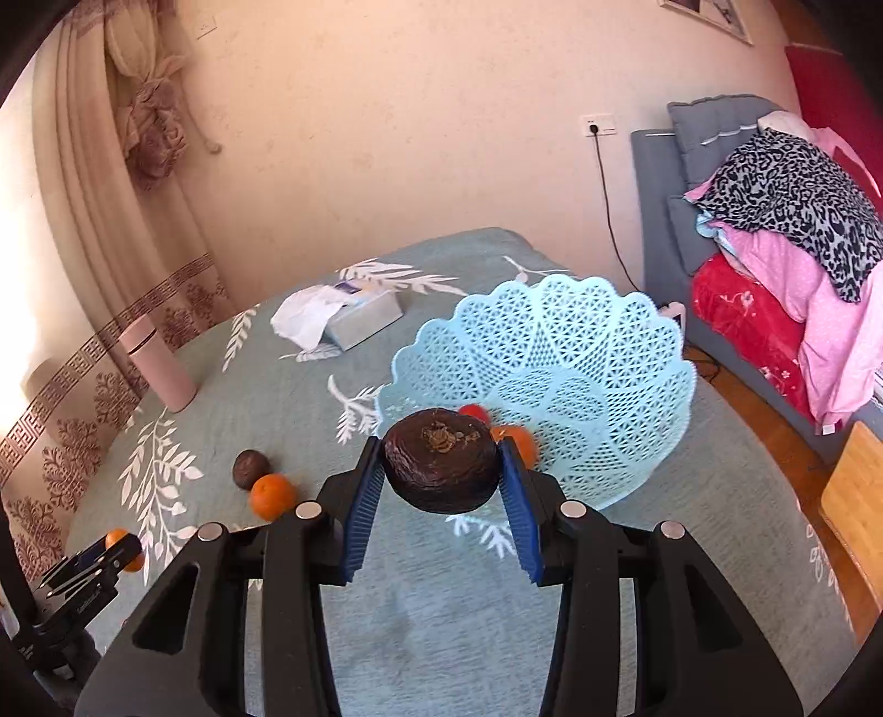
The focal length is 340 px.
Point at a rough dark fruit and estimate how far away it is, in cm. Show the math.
Position in the image: (440, 454)
Endpoints: (384, 463), (499, 459)
Apparent size = sqrt((499 - 384)^2 + (463 - 459)^2) = 115 px
Physical size: about 3.8 cm
Depth = focal length * physical size / apparent size = 340 * 3.8 / 115 = 11.2 cm
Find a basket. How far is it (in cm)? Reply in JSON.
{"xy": [584, 364], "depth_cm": 26.1}
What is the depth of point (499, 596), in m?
0.155
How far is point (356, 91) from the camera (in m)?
0.824
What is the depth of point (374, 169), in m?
0.981
